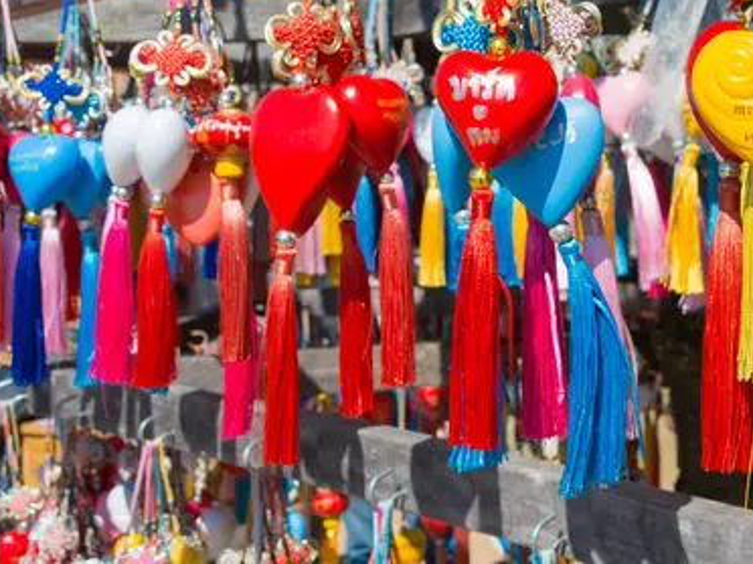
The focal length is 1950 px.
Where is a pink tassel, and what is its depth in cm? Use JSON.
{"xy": [541, 342], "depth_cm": 66.9}
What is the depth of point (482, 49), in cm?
66.9
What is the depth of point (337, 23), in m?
0.731
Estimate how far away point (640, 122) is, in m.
0.905
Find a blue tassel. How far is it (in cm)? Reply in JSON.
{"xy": [27, 312], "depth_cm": 89.7}
